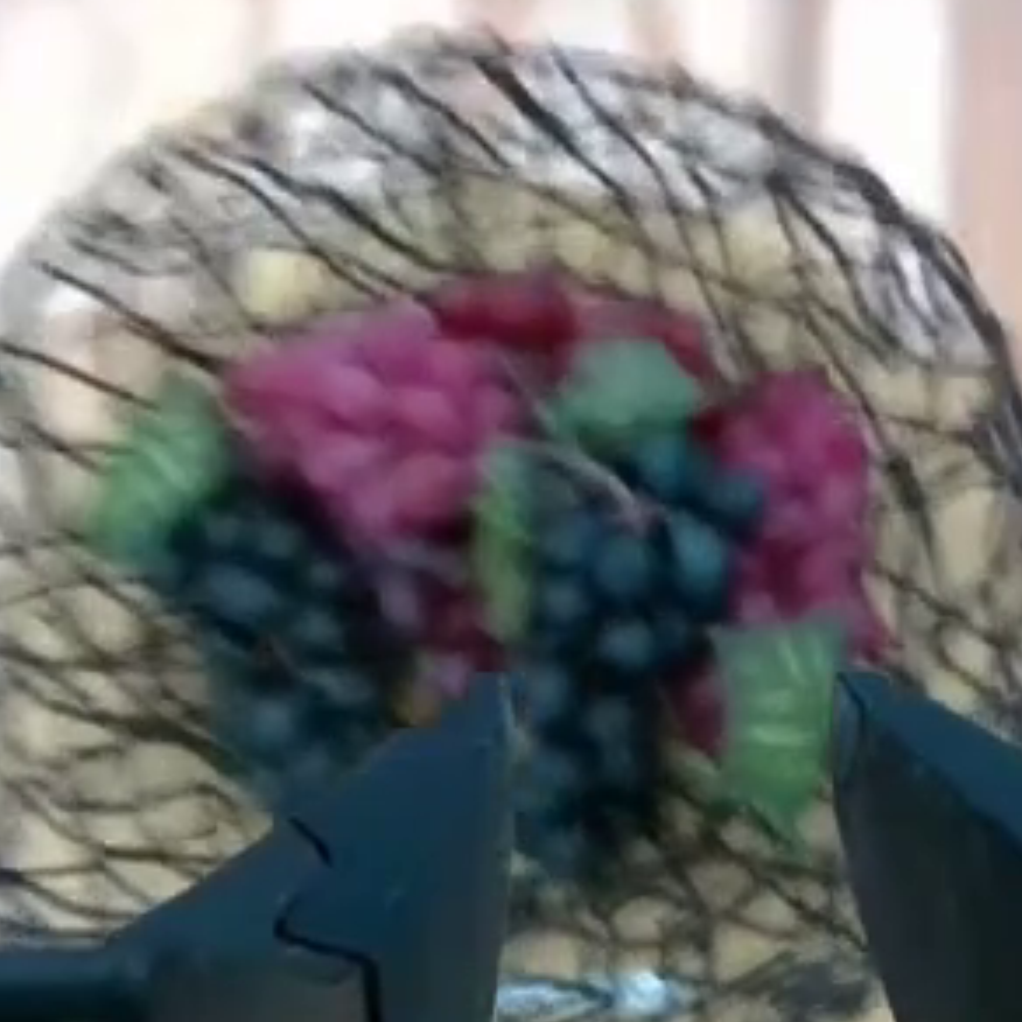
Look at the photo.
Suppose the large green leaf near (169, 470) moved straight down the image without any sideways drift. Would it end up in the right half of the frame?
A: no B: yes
A
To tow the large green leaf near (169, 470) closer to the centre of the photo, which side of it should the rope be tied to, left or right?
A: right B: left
A
